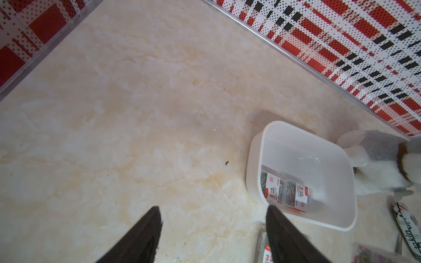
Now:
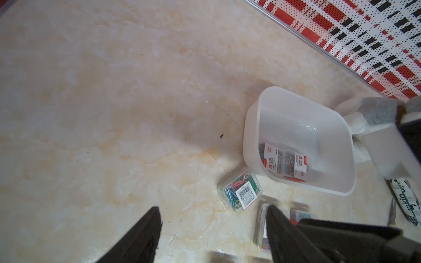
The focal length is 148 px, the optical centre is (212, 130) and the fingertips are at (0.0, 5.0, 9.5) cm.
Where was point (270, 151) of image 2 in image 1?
[272, 181]
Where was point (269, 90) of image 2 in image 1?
[274, 124]
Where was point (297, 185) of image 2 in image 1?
[297, 216]
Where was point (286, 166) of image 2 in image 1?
[287, 195]
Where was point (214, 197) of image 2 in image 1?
[217, 222]
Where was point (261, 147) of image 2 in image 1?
[264, 176]
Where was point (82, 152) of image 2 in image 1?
[102, 174]
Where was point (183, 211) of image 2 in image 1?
[187, 235]
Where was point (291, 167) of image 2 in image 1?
[292, 197]
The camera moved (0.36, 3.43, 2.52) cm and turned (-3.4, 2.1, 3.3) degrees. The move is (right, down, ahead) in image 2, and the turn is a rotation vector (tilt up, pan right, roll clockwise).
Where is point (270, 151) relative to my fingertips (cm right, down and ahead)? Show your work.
Match in image 1: (272, 181)
Lens distortion: small, but non-square pixels can throw off triangulation
Estimated depth ≈ 28.8 cm
Right of the camera ≈ 11.2 cm
Down from the camera ≈ 3.9 cm
From the fingertips = (right, down, depth) - fingertips = (11.2, 3.9, 28.8) - (0.0, 5.0, 9.5) = (11.2, -1.1, 19.3) cm
Between the fingers? no
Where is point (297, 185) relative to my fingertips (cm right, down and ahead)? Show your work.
Match in image 1: (297, 216)
Lens distortion: small, but non-square pixels can throw off triangulation
Estimated depth ≈ 24.6 cm
Right of the camera ≈ 14.1 cm
Down from the camera ≈ 8.6 cm
From the fingertips = (right, down, depth) - fingertips = (14.1, 8.6, 24.6) - (0.0, 5.0, 9.5) = (14.1, 3.6, 15.1) cm
Between the fingers? no
